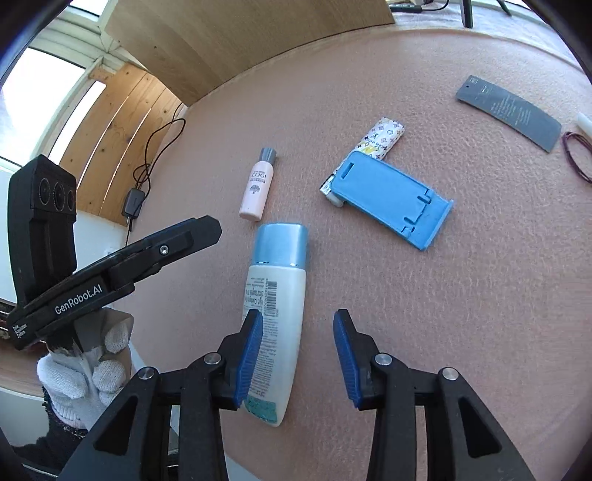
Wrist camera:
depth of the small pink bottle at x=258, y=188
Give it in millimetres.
188 mm

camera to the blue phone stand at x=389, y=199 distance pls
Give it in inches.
5.1 in

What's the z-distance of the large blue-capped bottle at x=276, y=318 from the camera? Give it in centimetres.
13.4 cm

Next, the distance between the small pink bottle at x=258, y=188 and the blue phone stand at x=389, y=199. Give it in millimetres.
109 mm

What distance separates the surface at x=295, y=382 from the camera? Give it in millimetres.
144 mm

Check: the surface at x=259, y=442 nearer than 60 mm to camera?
no

